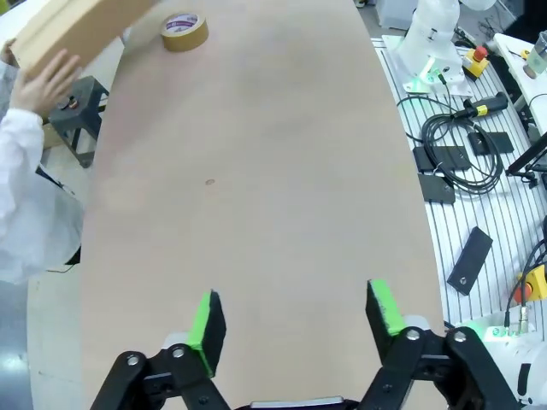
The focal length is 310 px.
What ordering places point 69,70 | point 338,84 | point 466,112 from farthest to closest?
1. point 466,112
2. point 338,84
3. point 69,70

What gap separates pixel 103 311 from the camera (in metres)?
0.436

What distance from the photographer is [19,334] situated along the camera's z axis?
1.236m

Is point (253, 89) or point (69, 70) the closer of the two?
point (69, 70)

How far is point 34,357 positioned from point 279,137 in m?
1.753

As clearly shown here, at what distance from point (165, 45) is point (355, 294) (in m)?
0.653

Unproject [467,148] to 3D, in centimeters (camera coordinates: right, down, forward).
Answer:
(49.9, -15.6, 67.5)

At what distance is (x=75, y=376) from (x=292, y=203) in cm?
149.4

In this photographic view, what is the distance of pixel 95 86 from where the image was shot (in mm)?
1279

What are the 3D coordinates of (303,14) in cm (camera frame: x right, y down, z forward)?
(7.7, -47.7, 65.1)

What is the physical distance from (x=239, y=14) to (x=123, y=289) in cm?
66.3

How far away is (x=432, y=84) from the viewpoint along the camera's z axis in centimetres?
72.3

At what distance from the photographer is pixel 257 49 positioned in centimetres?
60.9

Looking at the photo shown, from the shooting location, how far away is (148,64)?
61.2cm

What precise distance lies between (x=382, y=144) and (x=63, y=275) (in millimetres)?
1603

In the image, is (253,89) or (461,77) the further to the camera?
(461,77)

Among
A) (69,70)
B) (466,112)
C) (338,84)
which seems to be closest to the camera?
(69,70)

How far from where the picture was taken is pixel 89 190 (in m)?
0.509

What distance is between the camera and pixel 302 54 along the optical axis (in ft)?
1.967

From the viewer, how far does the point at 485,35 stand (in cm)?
193.4

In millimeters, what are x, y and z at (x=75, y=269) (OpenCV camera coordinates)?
(-1014, 311, 1352)

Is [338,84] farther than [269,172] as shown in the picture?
Yes

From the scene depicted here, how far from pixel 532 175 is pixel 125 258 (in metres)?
0.915
